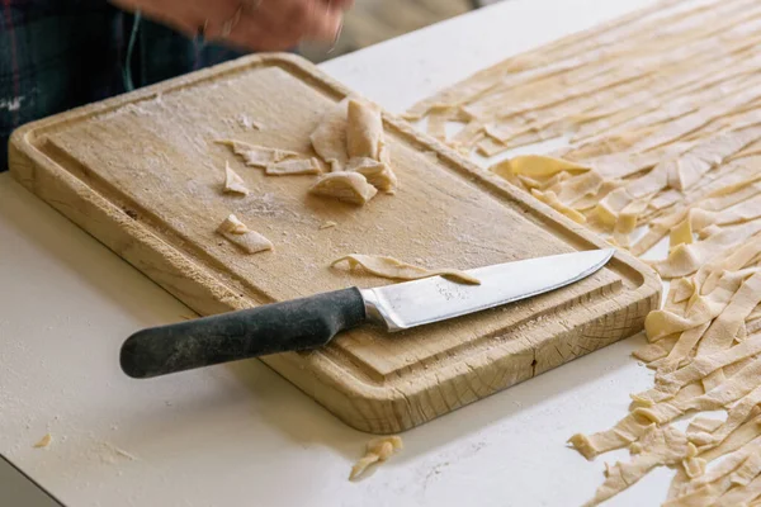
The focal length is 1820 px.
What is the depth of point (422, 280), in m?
0.94
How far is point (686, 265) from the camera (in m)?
1.02
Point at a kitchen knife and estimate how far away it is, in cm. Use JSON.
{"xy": [345, 313], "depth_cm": 91.3}
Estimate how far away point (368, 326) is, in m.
0.93
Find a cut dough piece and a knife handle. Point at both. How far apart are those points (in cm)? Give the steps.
Cut dough piece: at (402, 269), depth ~ 96.9 cm
Knife handle: at (241, 333), depth ~ 88.2 cm
Offset in the image plane ~ 8.5 cm
Depth offset = 96.9 - 88.2 = 8.7 cm
Total distance = sqrt(offset in the image plane**2 + depth offset**2) = sqrt(8.5**2 + 8.7**2) = 12.2 cm
